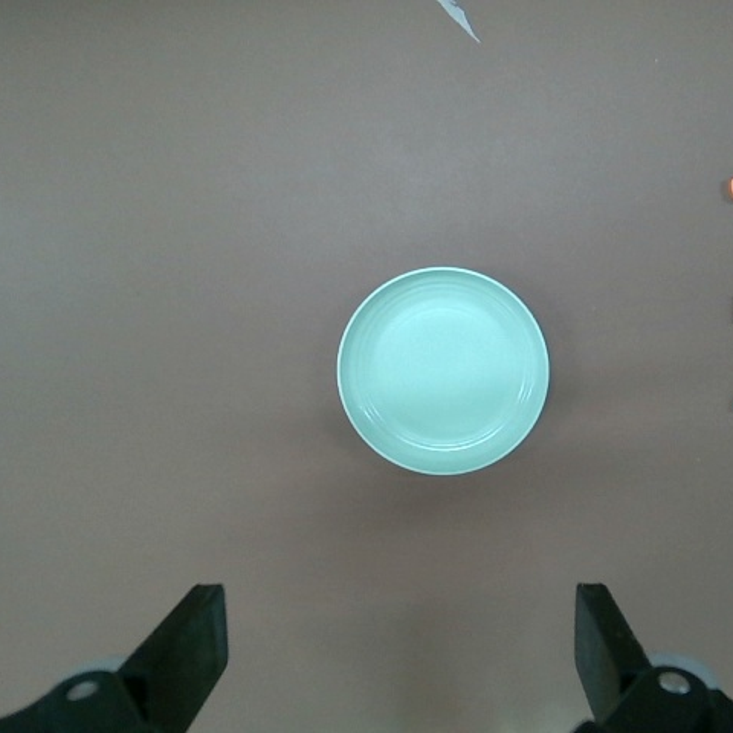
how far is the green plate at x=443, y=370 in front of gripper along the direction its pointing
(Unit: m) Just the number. 0.410
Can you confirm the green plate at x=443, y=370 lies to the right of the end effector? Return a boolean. true
